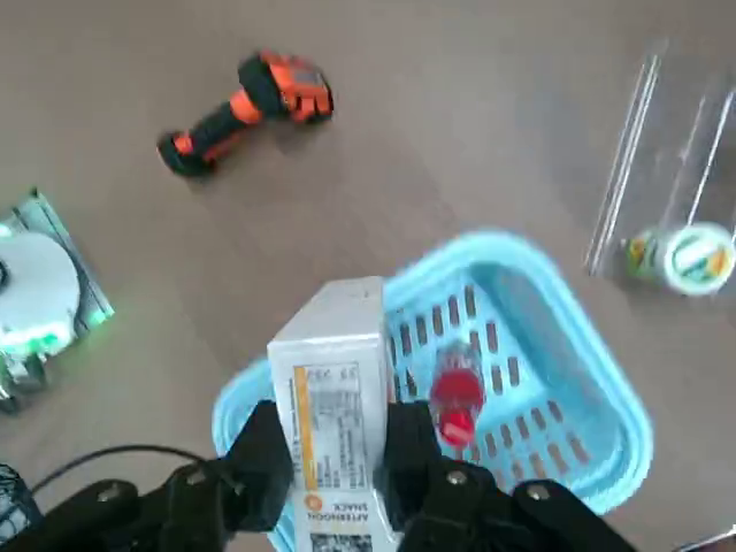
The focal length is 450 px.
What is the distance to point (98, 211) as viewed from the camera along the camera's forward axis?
1.948 feet

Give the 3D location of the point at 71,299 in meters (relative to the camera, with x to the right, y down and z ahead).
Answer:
(-0.401, 0.025, 0.589)

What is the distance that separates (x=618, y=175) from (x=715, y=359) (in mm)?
223

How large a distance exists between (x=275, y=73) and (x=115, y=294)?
1.227ft

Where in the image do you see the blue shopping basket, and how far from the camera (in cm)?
(551, 280), 32.3 cm

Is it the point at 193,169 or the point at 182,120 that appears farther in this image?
the point at 182,120

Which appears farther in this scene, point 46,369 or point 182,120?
point 46,369

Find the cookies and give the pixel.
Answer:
(335, 385)

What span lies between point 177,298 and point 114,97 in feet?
0.897

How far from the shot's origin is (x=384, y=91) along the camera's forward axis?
507mm

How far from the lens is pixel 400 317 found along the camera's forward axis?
52.8 cm

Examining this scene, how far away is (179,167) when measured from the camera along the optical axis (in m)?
0.493

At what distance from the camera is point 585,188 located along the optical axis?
47.8cm

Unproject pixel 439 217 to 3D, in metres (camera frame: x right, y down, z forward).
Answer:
(0.078, -0.072, 0.510)

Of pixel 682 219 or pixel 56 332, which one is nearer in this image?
pixel 682 219

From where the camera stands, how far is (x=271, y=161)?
54.1 centimetres

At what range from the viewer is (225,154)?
1.808ft

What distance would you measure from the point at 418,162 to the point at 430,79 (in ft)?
0.302

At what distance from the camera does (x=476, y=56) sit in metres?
0.485
